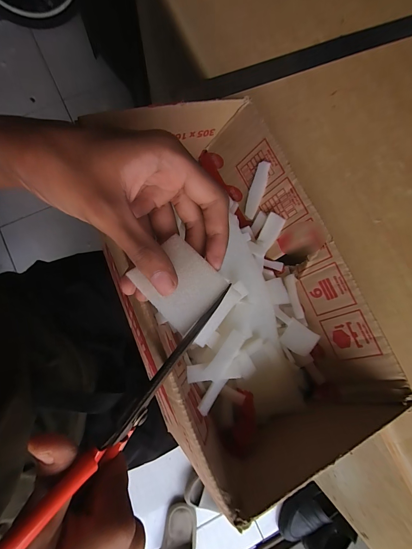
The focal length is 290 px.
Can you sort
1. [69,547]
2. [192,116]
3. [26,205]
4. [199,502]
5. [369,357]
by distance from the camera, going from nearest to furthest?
[69,547] < [369,357] < [192,116] < [199,502] < [26,205]

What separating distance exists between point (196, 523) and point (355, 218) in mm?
1003

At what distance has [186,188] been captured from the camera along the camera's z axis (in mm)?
175

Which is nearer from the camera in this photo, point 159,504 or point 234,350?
point 234,350

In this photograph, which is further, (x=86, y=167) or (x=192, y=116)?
(x=192, y=116)

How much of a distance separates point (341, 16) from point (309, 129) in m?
0.169

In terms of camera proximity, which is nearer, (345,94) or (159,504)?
(345,94)

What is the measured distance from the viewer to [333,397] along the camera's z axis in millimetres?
271

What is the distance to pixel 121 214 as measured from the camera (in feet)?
0.517

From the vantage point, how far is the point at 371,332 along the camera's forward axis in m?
0.244

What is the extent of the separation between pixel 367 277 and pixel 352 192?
0.095m

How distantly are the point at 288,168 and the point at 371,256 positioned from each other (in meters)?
0.136

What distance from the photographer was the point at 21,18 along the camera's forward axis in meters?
1.089

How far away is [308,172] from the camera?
326 millimetres

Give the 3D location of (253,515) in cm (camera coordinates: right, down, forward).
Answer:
(2.9, 14.8, 17.8)

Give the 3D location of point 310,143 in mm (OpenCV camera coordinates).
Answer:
(118, -150, 331)

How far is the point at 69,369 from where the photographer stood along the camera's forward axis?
372mm

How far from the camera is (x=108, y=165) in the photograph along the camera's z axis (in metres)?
0.149

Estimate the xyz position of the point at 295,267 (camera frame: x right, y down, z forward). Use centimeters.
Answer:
(8.9, -0.7, 29.0)

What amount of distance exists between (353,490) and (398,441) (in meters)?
0.364

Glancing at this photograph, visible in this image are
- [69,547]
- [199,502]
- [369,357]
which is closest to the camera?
[69,547]

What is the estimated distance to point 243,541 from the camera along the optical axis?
0.914 meters

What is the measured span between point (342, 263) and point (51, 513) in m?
0.255
